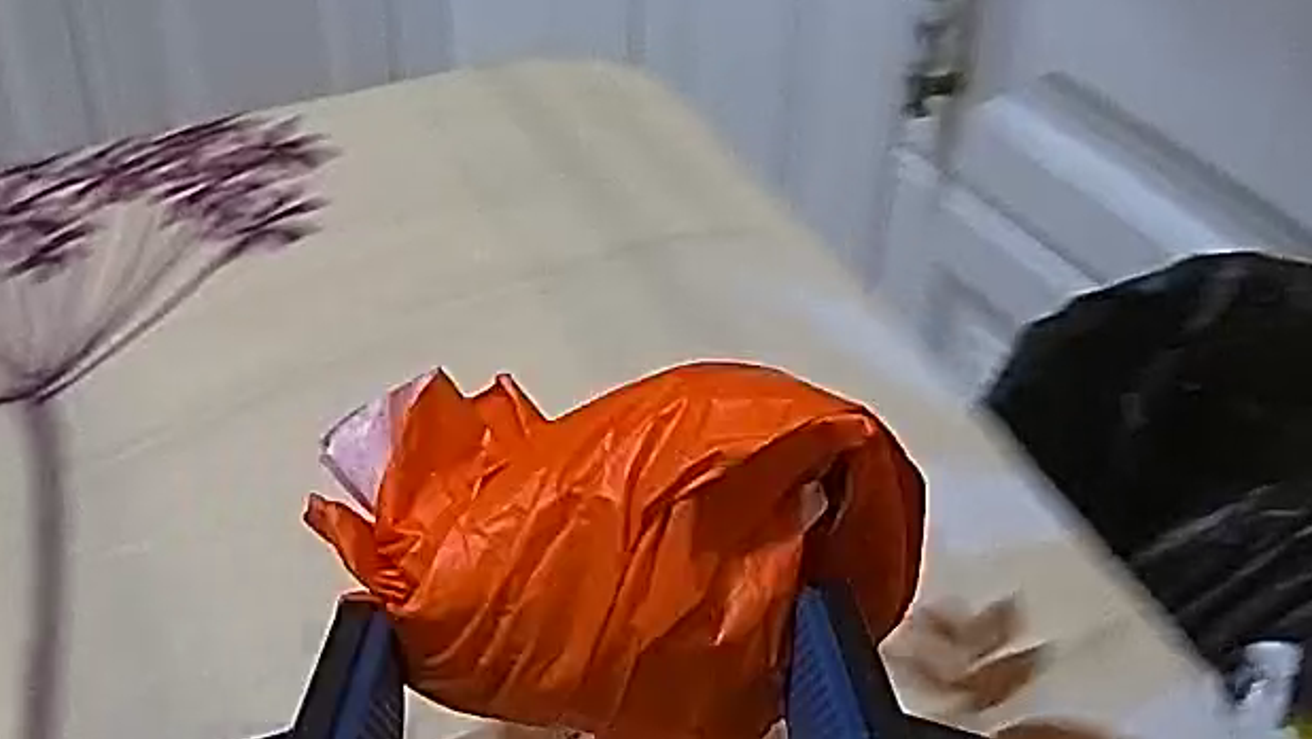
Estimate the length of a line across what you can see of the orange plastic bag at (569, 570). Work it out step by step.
Physical size ~ 5.4 cm
Edge pixels: (353, 577), (919, 559)
Size in pixels = sqrt((919 - 353)**2 + (577 - 559)**2) = 566 px
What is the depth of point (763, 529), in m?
0.113
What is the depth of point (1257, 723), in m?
0.379
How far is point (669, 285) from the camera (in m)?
0.284
